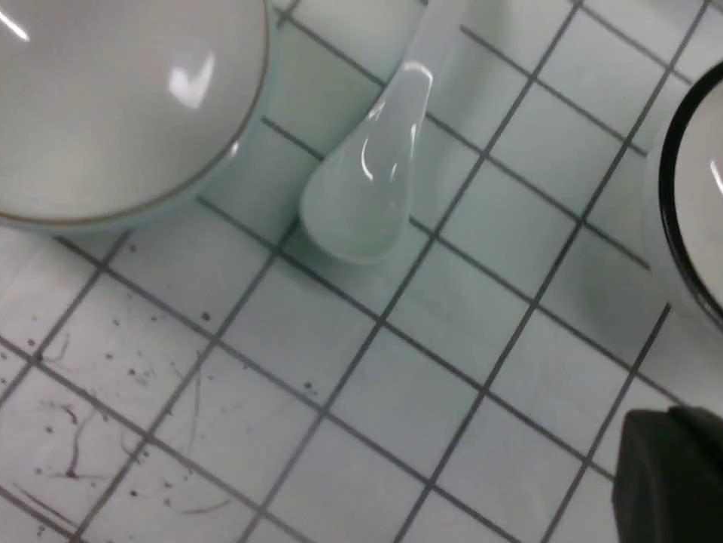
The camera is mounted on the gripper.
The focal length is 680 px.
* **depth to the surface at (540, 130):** 28.1 cm
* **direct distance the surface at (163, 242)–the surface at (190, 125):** 4.7 cm
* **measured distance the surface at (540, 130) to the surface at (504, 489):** 14.6 cm
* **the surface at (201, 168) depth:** 26.7 cm
